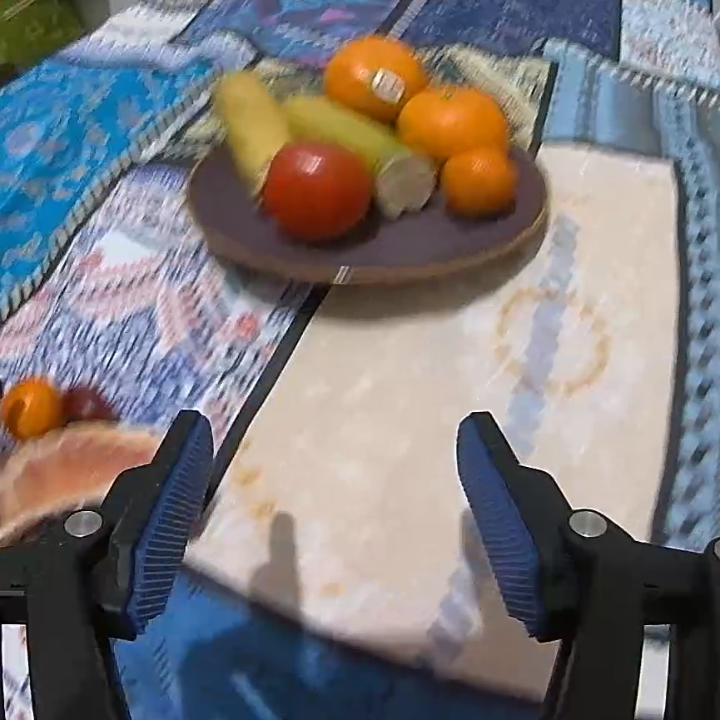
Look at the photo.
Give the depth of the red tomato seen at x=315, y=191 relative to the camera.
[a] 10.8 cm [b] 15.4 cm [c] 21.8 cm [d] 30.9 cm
c

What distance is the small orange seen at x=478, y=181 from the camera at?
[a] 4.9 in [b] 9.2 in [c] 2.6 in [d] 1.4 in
b

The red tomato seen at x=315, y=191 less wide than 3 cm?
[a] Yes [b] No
b

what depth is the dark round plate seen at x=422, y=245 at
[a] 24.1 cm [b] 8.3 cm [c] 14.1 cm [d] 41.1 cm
a

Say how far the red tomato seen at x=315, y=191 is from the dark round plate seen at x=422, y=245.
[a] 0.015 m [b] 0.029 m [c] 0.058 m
c

